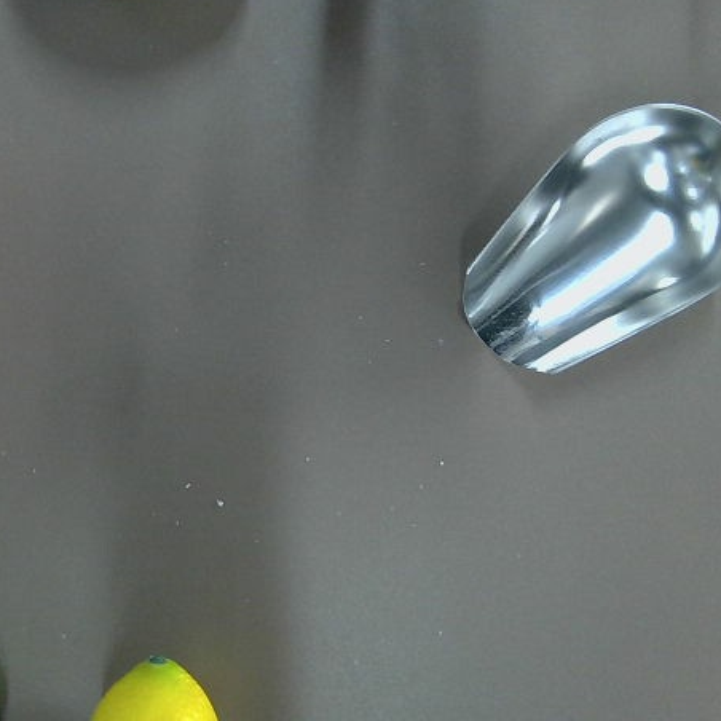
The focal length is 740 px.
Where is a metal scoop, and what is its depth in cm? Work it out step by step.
Location: (643, 219)
Endpoints: (612, 117), (705, 294)
Size in pixels = √((705 - 612)² + (294 - 117)²) = 200 px
Physical size ≈ 9.7 cm
Depth = focal length × physical size / size in pixels = 740 × 9.7 / 200 = 35.9 cm
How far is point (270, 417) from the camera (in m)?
0.392
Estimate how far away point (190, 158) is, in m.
0.400
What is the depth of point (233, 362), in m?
0.394
